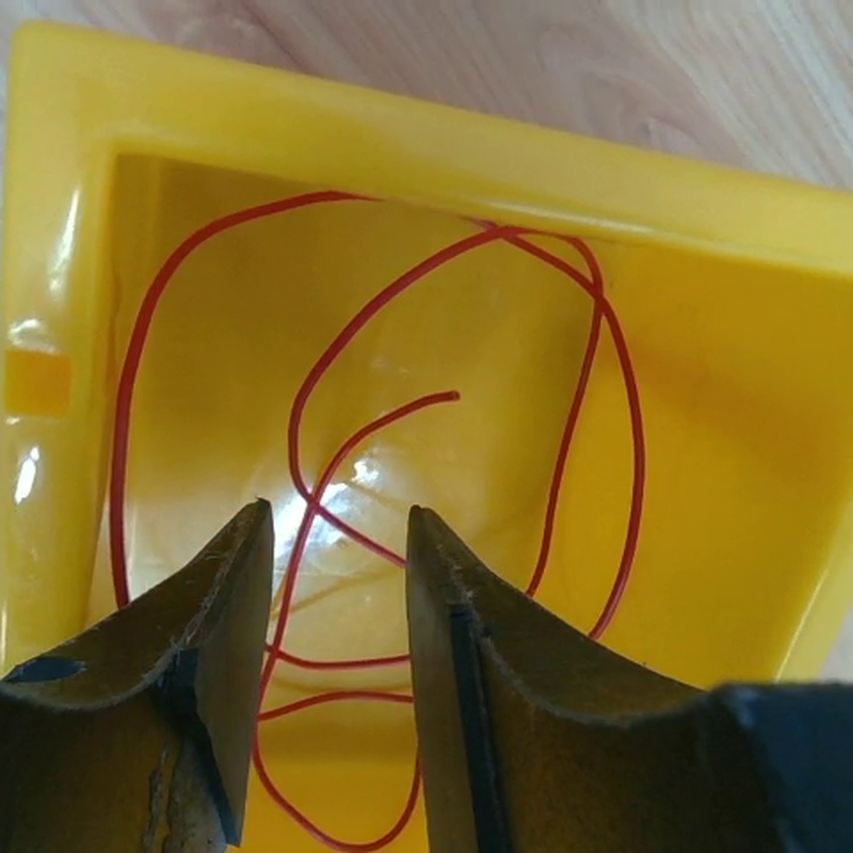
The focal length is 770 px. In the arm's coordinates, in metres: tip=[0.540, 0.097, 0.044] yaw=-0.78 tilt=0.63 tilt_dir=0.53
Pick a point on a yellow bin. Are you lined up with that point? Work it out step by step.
Yellow bin: pixel (782, 498)
Where the gripper would land if it went straight down: (316, 479)
Gap right in the image ≈ 0.061 m
Gap up in the image ≈ 0.018 m, after correcting for the viewing angle (in raw pixels, the point is below the landing spot)
Image right, in the arm's axes = (cos(yaw), sin(yaw)) = (cos(-0.78), sin(-0.78)) = (0.711, -0.703)
Image up, in the arm's axes = (-sin(yaw), cos(yaw)) = (0.703, 0.711)
Move = gap right × image right + gap up × image up = 0.061 × (0.711, -0.703) + 0.018 × (0.703, 0.711) = (0.056, -0.030) m
New position = tip + move = (0.540, 0.097) + (0.056, -0.030) = (0.596, 0.067) m
Length of the move = √(0.056² + (-0.030)²) = 0.064 m
Lined up (within 0.02 m)? 0.064 ≥ 0.02, so no
